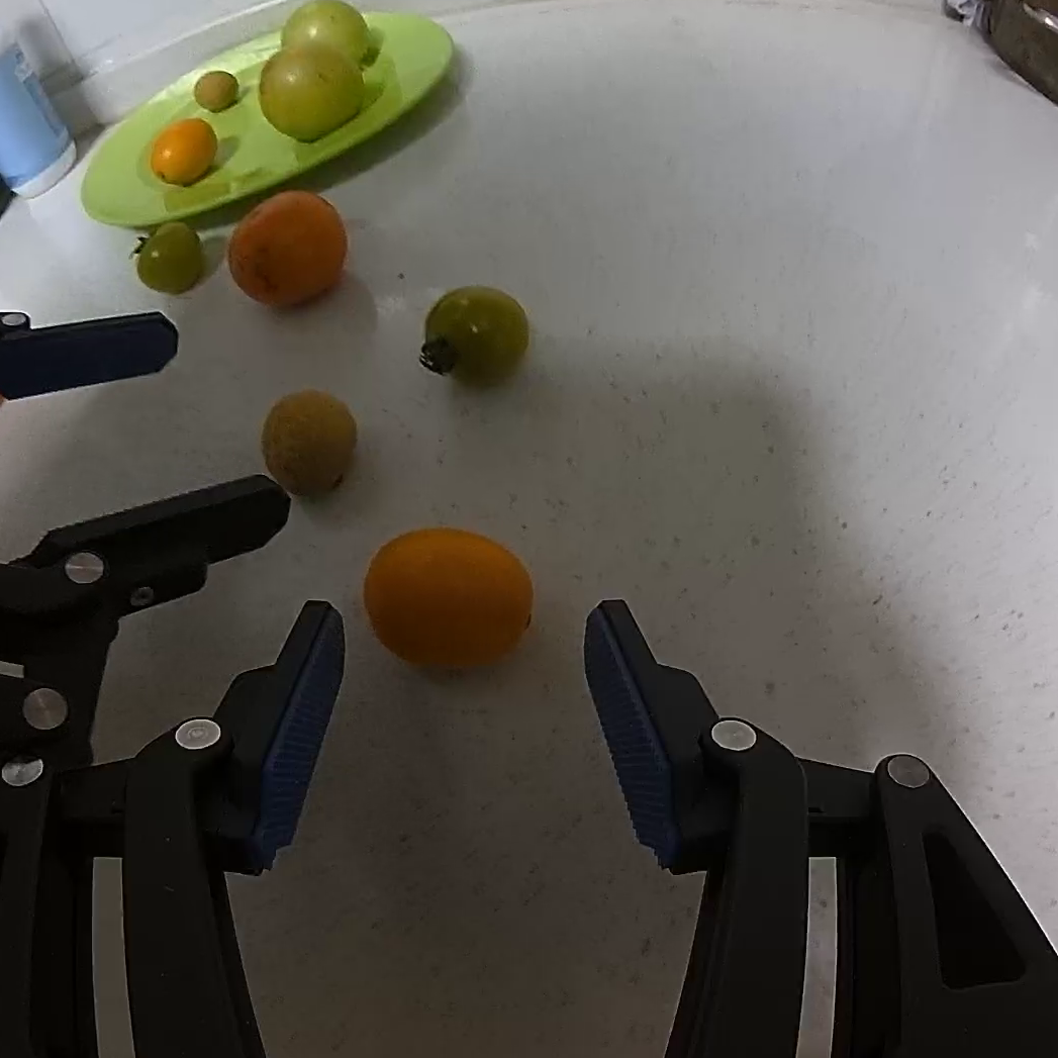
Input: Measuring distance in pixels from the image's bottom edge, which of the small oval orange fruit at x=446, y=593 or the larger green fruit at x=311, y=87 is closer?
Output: The small oval orange fruit.
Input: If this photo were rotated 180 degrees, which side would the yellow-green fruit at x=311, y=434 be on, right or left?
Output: Right.
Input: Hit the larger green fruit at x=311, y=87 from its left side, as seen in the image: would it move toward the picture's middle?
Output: Yes.
